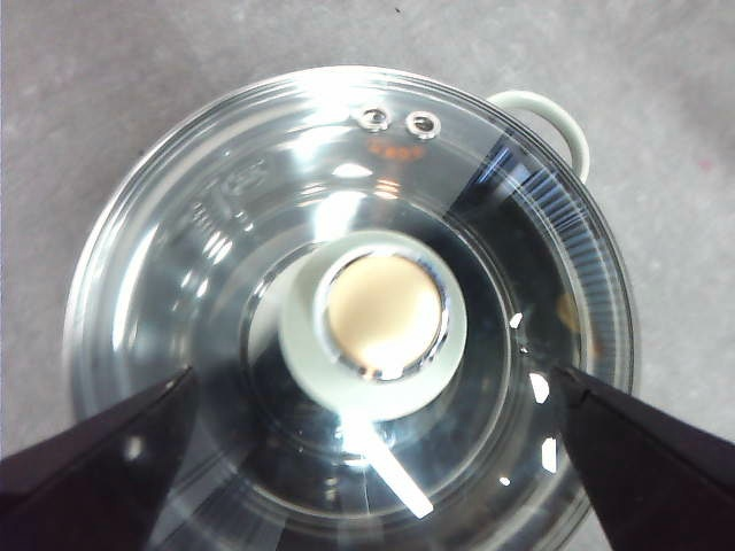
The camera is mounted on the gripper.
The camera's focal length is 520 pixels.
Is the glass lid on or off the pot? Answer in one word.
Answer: On
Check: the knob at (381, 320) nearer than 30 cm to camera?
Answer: yep
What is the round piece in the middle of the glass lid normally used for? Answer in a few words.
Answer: Lifting the lid
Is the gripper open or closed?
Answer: The gripper is open, with its two fingers spread apart.
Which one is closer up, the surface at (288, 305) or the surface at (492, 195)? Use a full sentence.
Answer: In this photo, of the surface at (288, 305) and the surface at (492, 195), the one closer to the camera is the surface at (288, 305).
